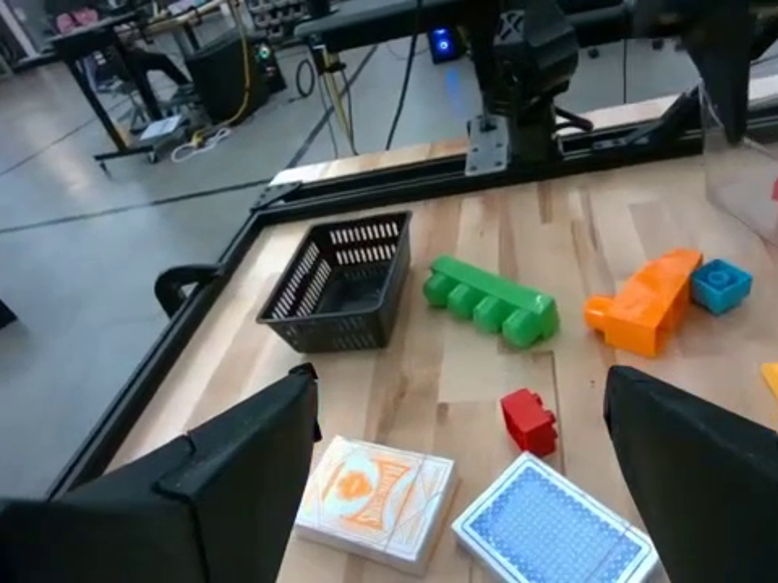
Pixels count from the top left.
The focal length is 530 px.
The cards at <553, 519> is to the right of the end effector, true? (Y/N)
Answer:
Y
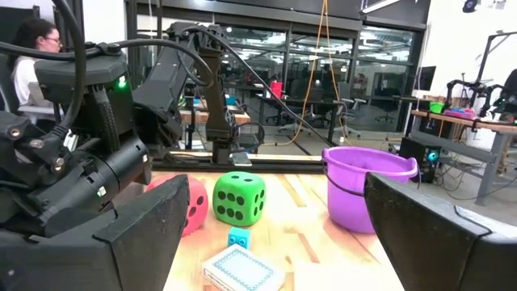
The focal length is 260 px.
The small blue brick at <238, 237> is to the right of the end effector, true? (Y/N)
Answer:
N
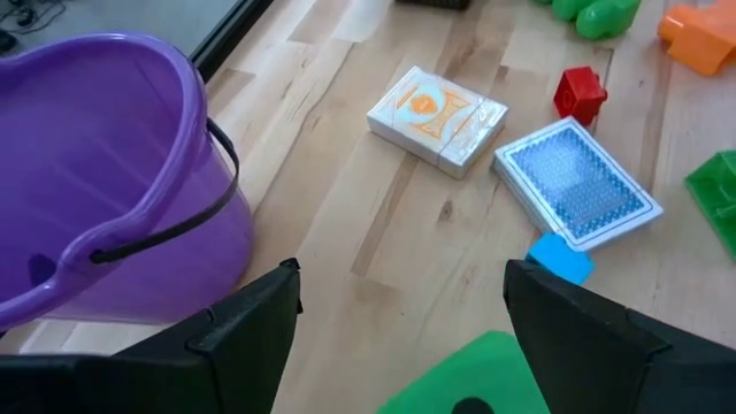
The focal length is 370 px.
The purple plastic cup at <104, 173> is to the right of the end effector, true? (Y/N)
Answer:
N
